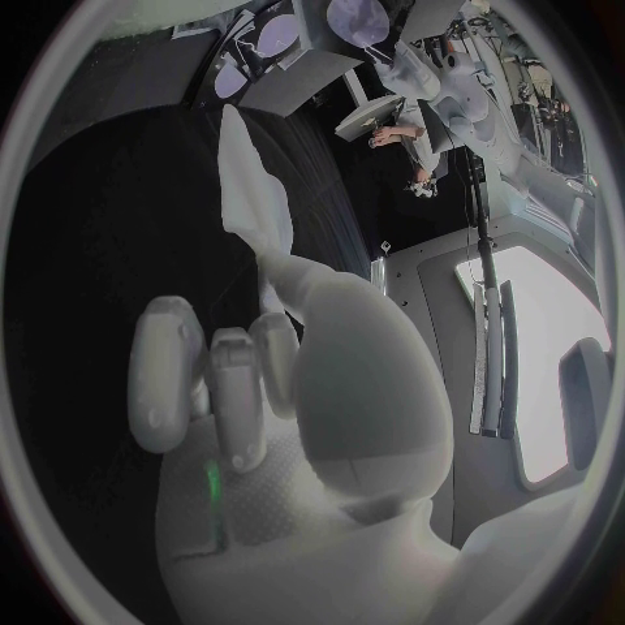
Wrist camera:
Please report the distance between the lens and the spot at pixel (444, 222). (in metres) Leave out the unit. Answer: 2.09
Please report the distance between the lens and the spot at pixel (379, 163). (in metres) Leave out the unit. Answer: 2.11
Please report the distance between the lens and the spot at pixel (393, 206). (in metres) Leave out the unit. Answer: 2.35
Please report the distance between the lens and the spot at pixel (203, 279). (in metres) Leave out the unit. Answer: 0.47
